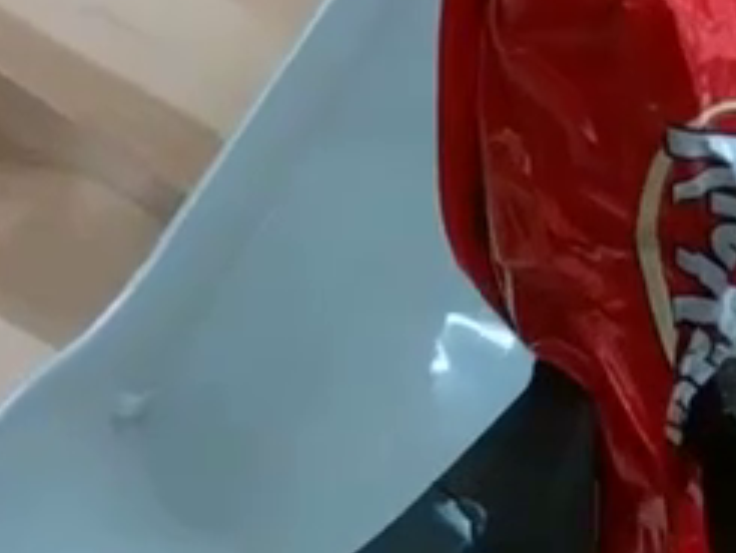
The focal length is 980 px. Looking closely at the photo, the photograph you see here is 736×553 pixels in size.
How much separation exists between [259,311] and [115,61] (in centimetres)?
6.6

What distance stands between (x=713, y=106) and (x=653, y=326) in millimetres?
22

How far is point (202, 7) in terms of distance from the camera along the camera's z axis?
0.792 feet

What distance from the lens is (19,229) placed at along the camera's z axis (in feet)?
0.770

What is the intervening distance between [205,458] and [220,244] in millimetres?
47

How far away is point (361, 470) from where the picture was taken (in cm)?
22.8

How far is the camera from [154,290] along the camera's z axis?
18.8 centimetres

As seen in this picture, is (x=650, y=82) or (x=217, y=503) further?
(x=217, y=503)

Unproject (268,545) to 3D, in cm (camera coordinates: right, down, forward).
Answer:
(-2.1, 5.9, 22.7)

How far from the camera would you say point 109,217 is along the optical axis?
0.235 metres

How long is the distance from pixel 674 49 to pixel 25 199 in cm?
18.4

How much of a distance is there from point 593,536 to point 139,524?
0.154m

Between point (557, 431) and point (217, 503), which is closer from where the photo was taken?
point (557, 431)

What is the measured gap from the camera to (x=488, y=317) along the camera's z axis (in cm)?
23.1

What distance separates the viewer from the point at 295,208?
0.233 meters

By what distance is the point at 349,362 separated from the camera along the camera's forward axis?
0.230m

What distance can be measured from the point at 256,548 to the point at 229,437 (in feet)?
0.082

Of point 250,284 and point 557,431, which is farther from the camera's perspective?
point 250,284

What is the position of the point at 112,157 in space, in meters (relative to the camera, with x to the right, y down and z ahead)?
(-0.056, -0.027, 0.237)

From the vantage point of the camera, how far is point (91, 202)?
23.6 centimetres

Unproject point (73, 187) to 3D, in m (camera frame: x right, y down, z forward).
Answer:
(-0.064, -0.020, 0.236)
